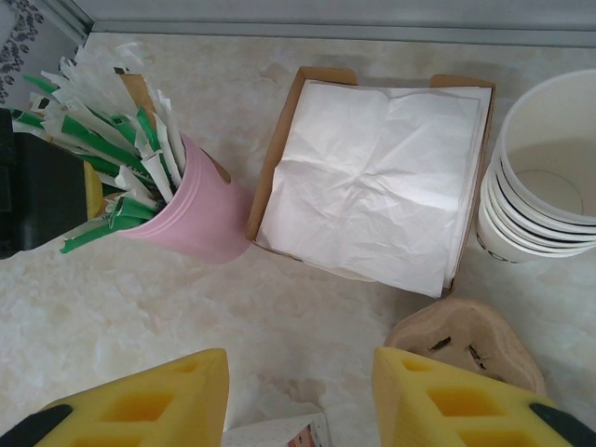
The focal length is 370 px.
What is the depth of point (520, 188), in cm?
19.6
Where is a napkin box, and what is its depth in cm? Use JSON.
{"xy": [345, 76], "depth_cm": 40.9}
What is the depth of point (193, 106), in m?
0.515
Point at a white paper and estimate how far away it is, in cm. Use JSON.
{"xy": [371, 171], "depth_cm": 37.2}
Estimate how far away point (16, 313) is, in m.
0.508
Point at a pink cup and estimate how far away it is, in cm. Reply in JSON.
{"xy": [201, 223], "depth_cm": 34.1}
